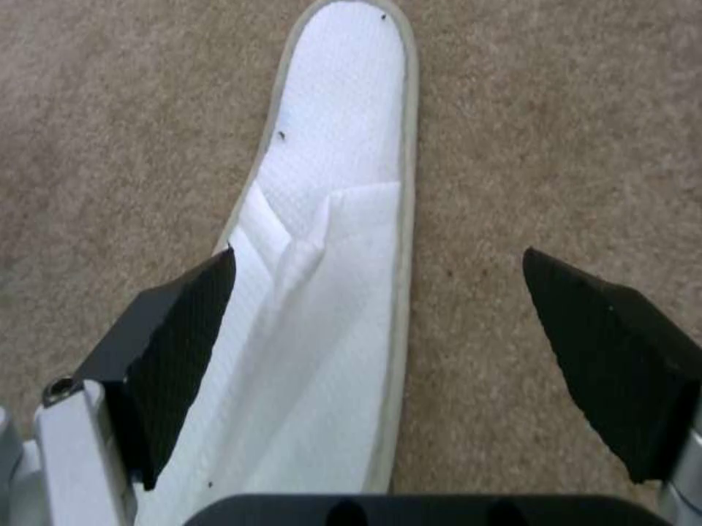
Q: How far is the white slipper at (344, 220) from me, looking through this camera? Use metres. Leave out the unit.
A: 0.163
Q: How far is point (518, 145) from me, looking through this camera? Use metres. Leave out the unit.
A: 0.175
Q: How far is point (264, 77) from me, looking through this camera? Use metres. Leave out the unit.
A: 0.227
Q: How far is point (358, 345) from me, looking through this camera? Use metres. Leave out the unit.
A: 0.146
Q: How far is point (9, 136) from me, looking through this camera? Use metres. Leave out the unit.
A: 0.261
Q: How far is point (558, 429) from me, looking through this camera? Use metres. Leave out the unit.
A: 0.136
Q: what's the real distance the white slipper at (344, 220) to point (558, 429)
Use metres. Leave out the unit.
A: 0.109
Q: What is the true 3D distance from point (9, 136) to point (264, 77)? Use metres. Leave out the unit.
A: 0.205
